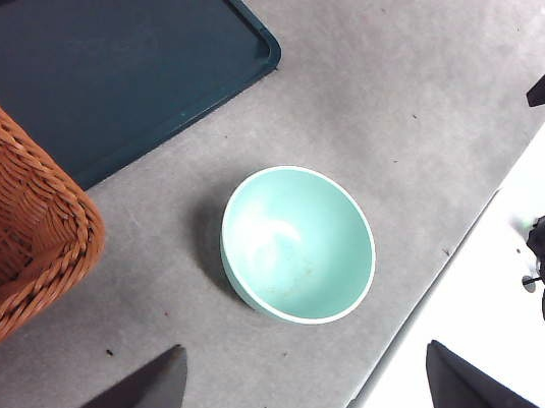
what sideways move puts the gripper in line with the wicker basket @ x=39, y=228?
left 162 mm
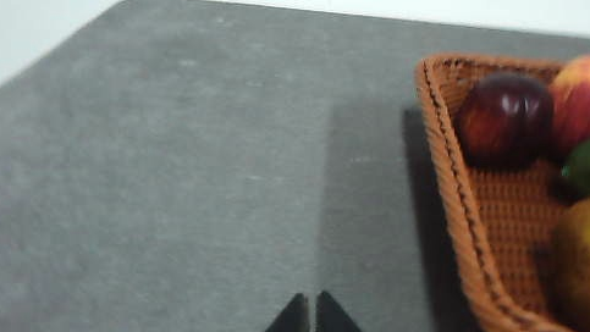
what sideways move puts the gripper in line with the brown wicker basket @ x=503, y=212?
right 117 mm
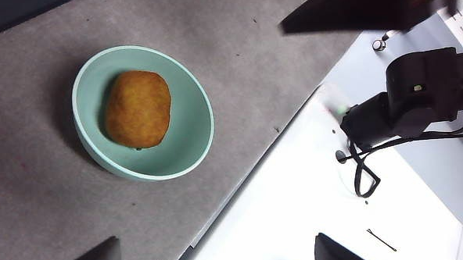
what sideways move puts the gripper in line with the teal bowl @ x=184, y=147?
left 33 mm
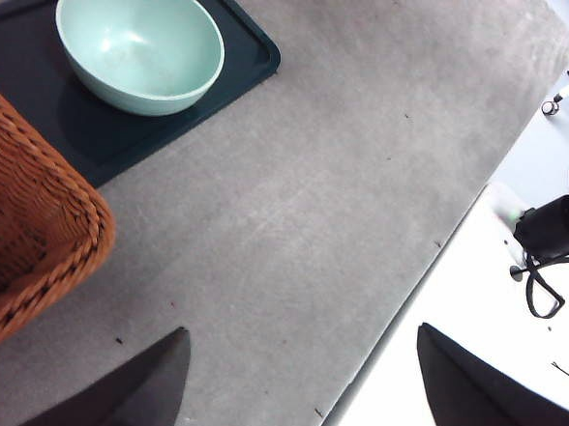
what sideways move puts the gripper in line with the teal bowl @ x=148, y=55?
left 140 mm
